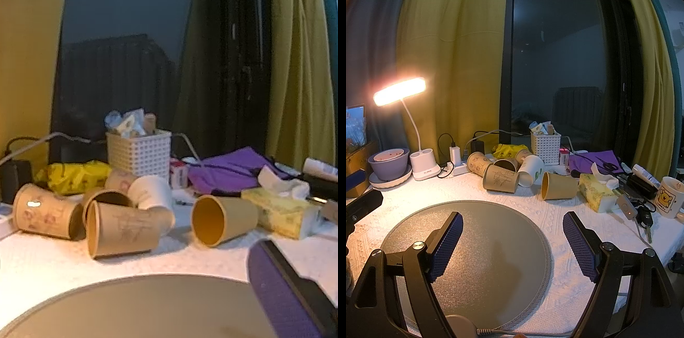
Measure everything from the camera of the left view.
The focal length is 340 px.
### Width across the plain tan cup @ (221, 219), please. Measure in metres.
0.062

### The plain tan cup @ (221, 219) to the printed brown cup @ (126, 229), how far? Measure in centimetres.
13.6

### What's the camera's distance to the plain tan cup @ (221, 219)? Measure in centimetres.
44.3

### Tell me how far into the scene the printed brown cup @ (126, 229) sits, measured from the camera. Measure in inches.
15.8

